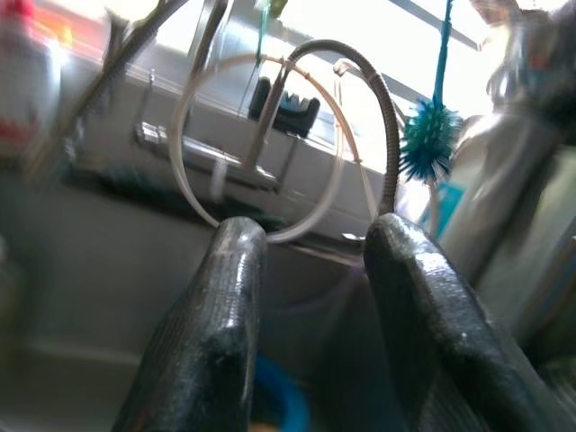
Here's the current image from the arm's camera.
<question>The blue bottle brush at (431,145) is how far from the camera, in inches?</question>
<answer>13.9 inches</answer>
<question>From this vantage point, how far off is the faucet hose at (382,96), in inches?</question>
<answer>13.9 inches</answer>
<question>Which is nearer to us in this shot, pixel (251,126) or pixel (134,45)?</question>
<answer>Pixel (134,45)</answer>
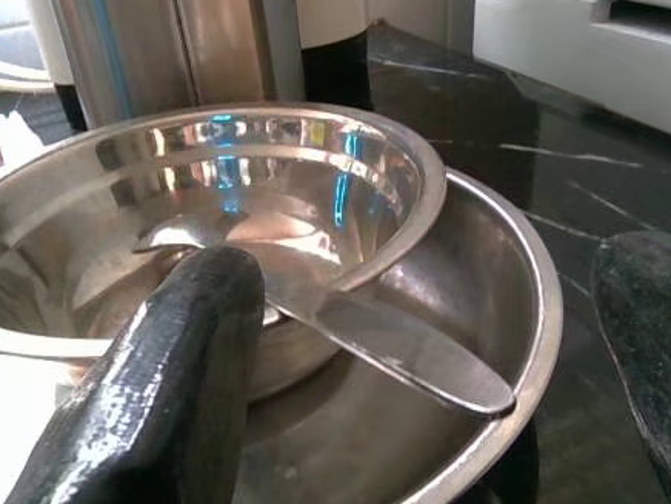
<question>The wider steel dish at (514,310) is how far from the camera, in inches?</question>
<answer>6.2 inches</answer>
<question>From this vantage point, how far off is pixel (220,301), in inches?</question>
<answer>3.0 inches</answer>
<question>Which is nearer to us in this shot, pixel (43,253) or pixel (168,96)?</question>
<answer>Pixel (43,253)</answer>
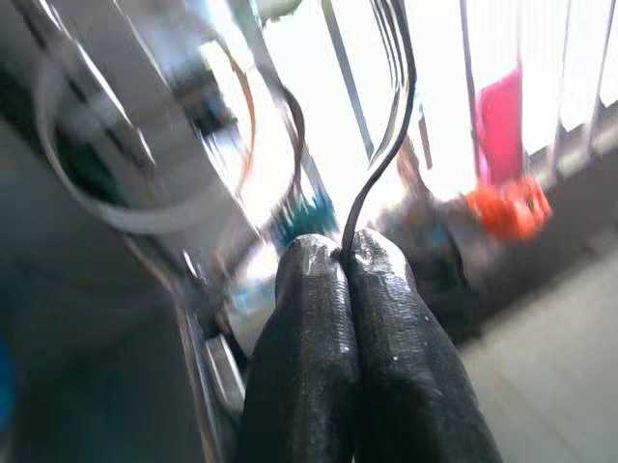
<question>Pixel (98,232) is how far from the camera, in inches?</question>
<answer>16.8 inches</answer>
<question>From this vantage point, how far off is pixel (308,257), in inches?</question>
<answer>3.1 inches</answer>
<question>Which is nearer to us in this shot, pixel (68,172) or pixel (602,81)?</question>
<answer>Pixel (68,172)</answer>
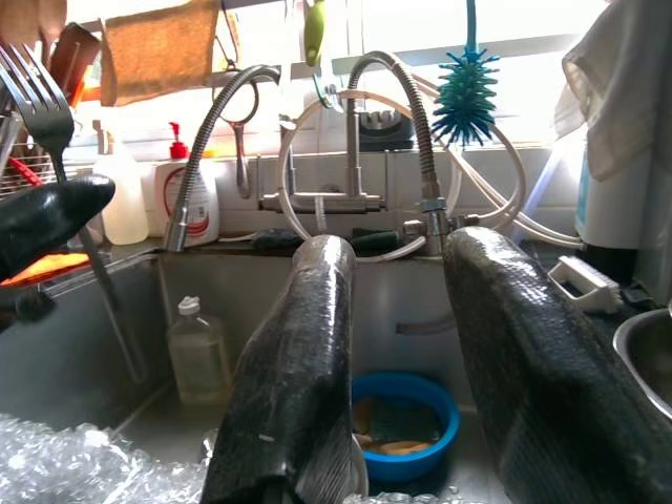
<question>Pixel (635,144) is how far from the camera, in inches?</question>
<answer>13.9 inches</answer>
<question>From this vantage point, how far off is pixel (67,217), in inches?</question>
<answer>7.6 inches</answer>
<question>Which is nearer to us in this shot, pixel (652,354) or pixel (471,268)?</question>
<answer>Pixel (471,268)</answer>
